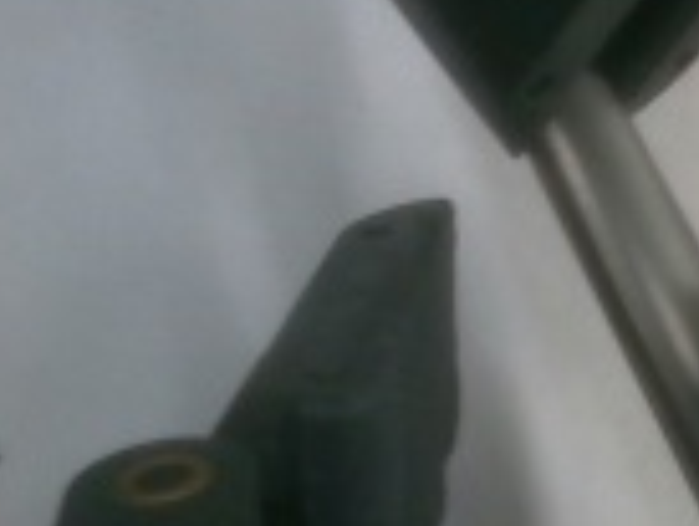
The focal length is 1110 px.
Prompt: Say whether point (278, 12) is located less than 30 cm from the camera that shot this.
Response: yes

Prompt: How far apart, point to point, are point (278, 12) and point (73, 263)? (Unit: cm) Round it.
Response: 4

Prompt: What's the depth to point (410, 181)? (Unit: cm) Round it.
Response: 15

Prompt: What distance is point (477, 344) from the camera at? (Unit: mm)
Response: 147

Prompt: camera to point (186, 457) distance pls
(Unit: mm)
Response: 71

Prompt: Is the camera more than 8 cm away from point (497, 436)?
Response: yes

